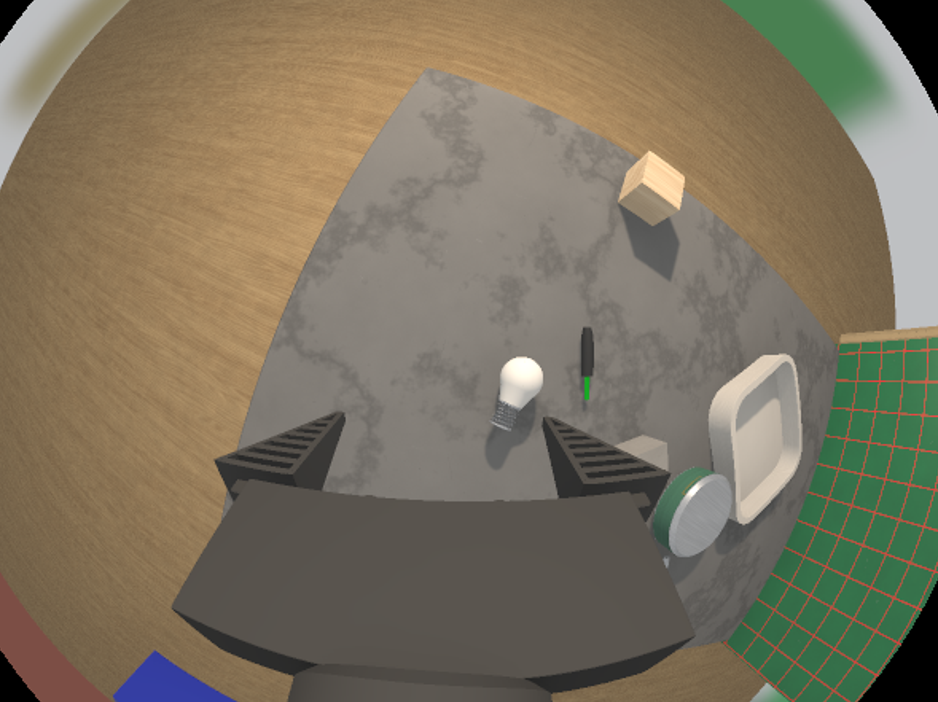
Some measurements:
> find the forward offset of the cube at <652, 190> from the fingertips along the gripper's axis
No need to be exact.
Approx. 13 cm
> For pixel <720, 435>, give the up-or-down offset from the gripper's boresight in the wrist image. No need to be exact.
Down 9 cm
> Where do I need to move, side to side and up and down, to be pointing at the tray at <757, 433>? No need to be exact.
Right 34 cm, down 11 cm
